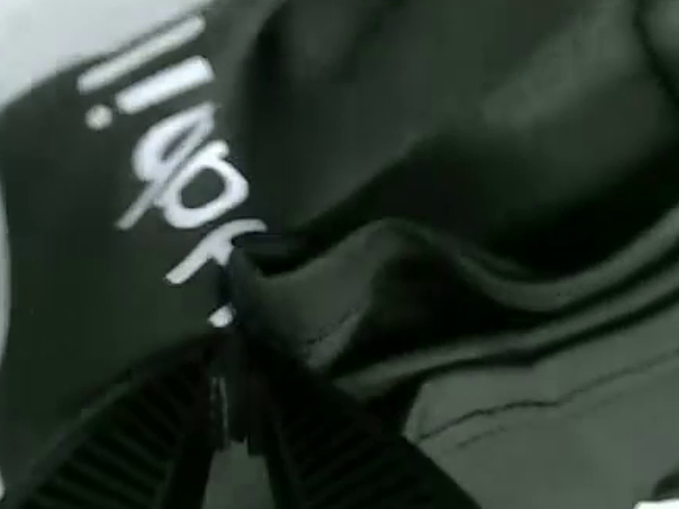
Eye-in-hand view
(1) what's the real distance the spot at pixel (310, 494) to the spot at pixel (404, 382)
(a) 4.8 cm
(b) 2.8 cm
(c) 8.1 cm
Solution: (a) 4.8 cm
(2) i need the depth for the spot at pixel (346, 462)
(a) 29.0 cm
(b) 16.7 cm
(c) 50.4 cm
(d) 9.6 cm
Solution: (d) 9.6 cm
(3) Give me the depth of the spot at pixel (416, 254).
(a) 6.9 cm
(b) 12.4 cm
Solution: (b) 12.4 cm
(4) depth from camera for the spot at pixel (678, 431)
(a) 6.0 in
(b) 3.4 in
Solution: (a) 6.0 in
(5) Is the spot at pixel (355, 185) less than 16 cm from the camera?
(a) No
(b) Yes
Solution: (b) Yes
